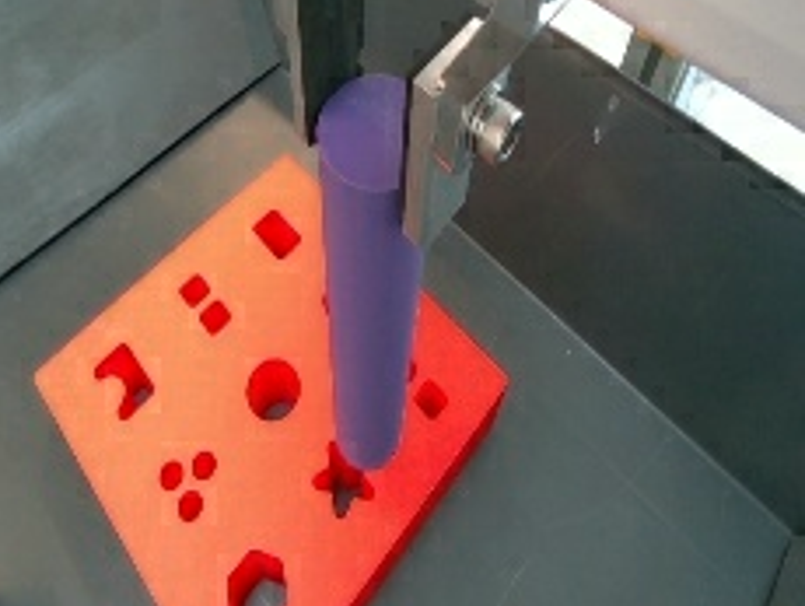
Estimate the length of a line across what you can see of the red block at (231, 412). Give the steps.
Physical span ~ 22.9 cm
Edges: (121, 299), (386, 569)
Span in pixels = sqrt((386 - 121)**2 + (569 - 299)**2) = 378 px
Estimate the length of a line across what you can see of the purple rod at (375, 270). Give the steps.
Physical span ~ 2.9 cm
Edges: (325, 274), (420, 268)
Span in pixels = sqrt((420 - 325)**2 + (274 - 268)**2) = 95 px
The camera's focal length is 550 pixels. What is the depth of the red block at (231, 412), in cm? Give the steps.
Depth = focal length * physical span / span in pixels = 550 * 22.9 / 378 = 33.3 cm
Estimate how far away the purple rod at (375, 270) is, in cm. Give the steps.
Depth = focal length * physical span / span in pixels = 550 * 2.9 / 95 = 16.8 cm
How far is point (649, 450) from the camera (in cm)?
39.4
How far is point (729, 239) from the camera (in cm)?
33.4
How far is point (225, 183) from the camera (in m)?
0.510
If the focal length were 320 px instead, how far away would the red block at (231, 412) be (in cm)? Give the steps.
Depth = focal length * physical span / span in pixels = 320 * 22.9 / 378 = 19.4 cm
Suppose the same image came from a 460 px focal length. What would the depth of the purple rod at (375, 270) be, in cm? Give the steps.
Depth = focal length * physical span / span in pixels = 460 * 2.9 / 95 = 14.0 cm
